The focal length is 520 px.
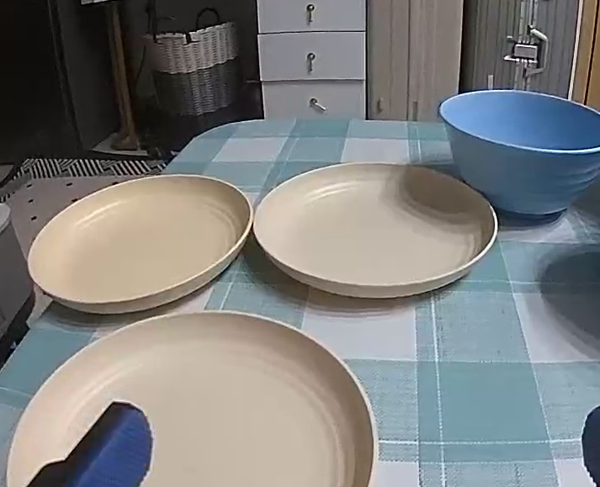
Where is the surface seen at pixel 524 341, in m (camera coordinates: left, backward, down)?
(-0.146, -0.312, 0.064)

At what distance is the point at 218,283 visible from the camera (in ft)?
1.285

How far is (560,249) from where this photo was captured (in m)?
0.398

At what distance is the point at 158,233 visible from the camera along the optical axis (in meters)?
0.454

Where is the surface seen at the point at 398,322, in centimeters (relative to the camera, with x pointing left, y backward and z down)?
(-6.6, -34.0, 5.3)

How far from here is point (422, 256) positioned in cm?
40.0

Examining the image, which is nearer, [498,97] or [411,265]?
[411,265]

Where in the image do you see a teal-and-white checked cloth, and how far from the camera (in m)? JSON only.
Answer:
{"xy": [457, 420], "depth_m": 0.266}

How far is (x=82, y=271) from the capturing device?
407 millimetres

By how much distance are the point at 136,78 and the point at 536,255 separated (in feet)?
6.008

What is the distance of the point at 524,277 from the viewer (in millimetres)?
371

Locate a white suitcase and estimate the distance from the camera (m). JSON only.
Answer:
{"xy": [415, 21], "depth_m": 1.432}

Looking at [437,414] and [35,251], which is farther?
[35,251]

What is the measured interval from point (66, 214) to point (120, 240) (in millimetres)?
62

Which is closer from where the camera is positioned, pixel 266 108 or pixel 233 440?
pixel 233 440

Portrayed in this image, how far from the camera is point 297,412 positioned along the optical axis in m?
0.272

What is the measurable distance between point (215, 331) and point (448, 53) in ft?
4.635

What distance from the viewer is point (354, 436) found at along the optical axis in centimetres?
24.7

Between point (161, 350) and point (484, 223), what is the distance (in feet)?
0.881
